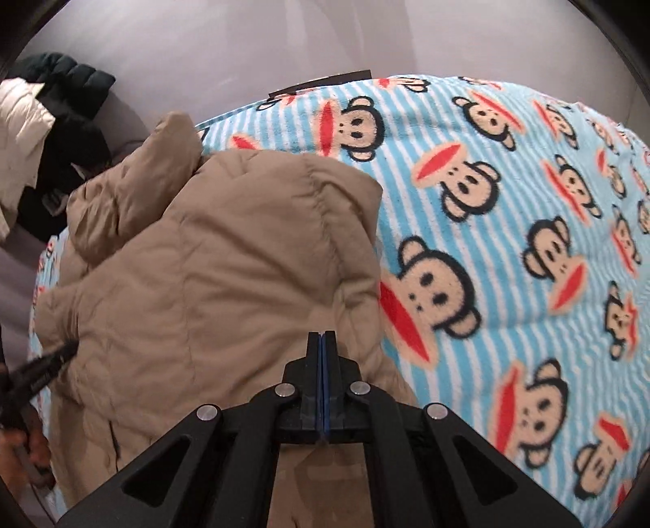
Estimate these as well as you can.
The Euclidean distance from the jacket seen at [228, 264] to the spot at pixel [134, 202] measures 0.154 metres.
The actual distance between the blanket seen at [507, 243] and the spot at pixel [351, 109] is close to 0.183 metres.
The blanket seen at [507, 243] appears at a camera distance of 0.142 metres.
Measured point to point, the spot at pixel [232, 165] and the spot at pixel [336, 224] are 0.128 metres apart.
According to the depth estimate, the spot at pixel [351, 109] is 0.202 metres from the camera.
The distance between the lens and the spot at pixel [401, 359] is 0.142 metres.
